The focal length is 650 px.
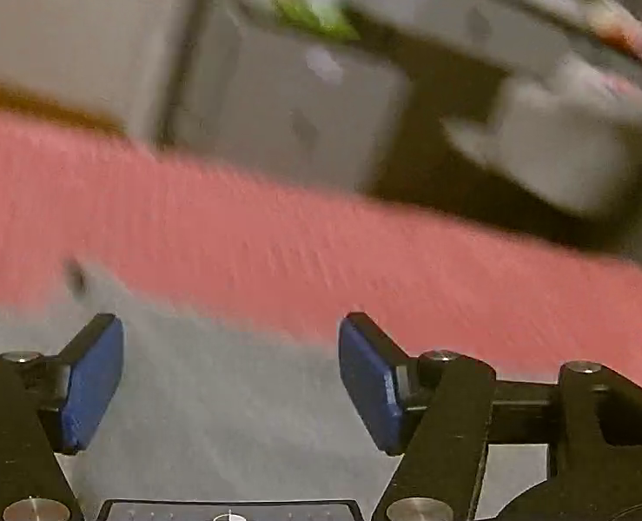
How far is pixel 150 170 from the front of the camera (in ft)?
1.789

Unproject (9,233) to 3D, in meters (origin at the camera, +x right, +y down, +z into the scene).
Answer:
(-0.200, -0.014, 0.389)

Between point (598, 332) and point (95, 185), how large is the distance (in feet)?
1.505

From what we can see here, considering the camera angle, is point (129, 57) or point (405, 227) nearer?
point (405, 227)

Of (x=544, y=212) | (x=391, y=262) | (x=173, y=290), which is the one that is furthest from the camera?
(x=544, y=212)

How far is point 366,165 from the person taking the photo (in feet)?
5.367

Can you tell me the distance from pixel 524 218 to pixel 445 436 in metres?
1.818

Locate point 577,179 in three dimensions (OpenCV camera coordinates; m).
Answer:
(0.633, -0.180, 1.506)

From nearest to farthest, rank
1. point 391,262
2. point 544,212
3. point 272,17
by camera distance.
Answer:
point 391,262, point 272,17, point 544,212

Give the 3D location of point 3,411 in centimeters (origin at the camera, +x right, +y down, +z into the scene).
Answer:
(-4.4, 2.2, 8.2)

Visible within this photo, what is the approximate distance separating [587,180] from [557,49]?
1.205 ft

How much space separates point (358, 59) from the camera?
1492mm

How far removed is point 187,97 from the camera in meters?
1.638

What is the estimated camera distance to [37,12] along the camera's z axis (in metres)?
1.697

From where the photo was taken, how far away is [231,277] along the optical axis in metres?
0.446

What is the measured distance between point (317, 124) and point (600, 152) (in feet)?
2.292

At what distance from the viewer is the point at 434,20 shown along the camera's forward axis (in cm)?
149.2

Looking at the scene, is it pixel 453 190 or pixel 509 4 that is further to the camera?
pixel 453 190

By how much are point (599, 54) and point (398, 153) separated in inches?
25.21

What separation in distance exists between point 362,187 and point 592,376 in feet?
5.188

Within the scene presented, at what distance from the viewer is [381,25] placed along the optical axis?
158.7 centimetres

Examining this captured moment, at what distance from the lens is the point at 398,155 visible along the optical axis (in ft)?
5.533
